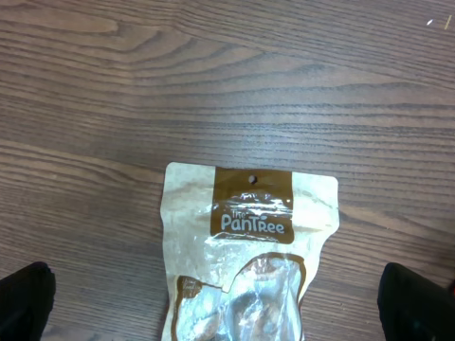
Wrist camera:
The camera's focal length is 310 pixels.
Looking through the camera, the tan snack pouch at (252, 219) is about 10.2 inches away.
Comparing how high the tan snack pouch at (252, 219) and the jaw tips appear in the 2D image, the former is higher.
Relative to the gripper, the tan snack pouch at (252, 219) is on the right.
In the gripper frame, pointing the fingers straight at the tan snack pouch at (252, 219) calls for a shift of 1.3 inches right and 3.1 inches down.
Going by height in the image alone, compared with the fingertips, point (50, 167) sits higher.
